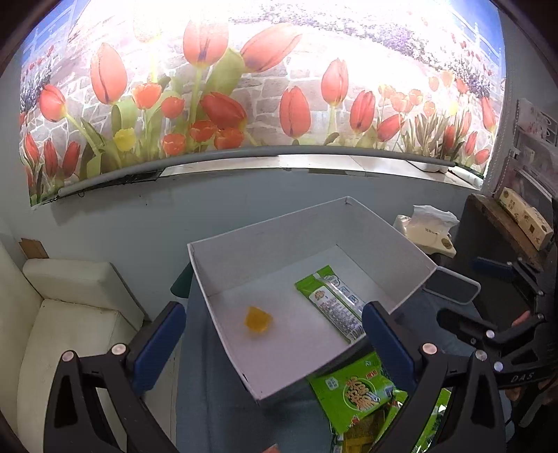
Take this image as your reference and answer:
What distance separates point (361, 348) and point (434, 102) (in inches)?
22.16

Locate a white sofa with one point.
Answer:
(59, 314)

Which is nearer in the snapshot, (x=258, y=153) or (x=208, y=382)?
(x=208, y=382)

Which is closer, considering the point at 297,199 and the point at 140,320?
the point at 297,199

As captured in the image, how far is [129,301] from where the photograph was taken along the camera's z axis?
647mm

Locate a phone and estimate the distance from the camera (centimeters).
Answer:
[452, 288], 30.8 centimeters

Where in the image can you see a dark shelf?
[506,237]

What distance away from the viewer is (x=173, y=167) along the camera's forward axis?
1.429 feet

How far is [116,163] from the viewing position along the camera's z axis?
325 mm

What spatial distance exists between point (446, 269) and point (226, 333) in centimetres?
39.6

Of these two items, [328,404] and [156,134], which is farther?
[156,134]

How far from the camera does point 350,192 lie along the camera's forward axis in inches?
19.05

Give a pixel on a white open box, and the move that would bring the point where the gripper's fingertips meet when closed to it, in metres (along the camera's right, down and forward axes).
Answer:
(279,244), offset (0.007, -0.029, 0.216)

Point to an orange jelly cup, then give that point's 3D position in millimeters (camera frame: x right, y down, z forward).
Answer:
[257,320], at (-25, 112, 288)

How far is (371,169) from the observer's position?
0.47 meters

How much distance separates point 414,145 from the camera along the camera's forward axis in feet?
1.37

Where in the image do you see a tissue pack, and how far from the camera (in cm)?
(429,230), 35.8 cm

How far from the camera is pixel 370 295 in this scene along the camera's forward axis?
1.136ft

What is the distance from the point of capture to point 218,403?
0.21 m

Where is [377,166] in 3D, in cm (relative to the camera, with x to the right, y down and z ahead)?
(26.2, -19.1, 48.6)

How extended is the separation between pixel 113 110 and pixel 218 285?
38.8 cm

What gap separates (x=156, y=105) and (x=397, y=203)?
0.61m

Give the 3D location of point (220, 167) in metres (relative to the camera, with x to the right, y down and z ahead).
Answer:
(-0.117, -0.157, 0.433)
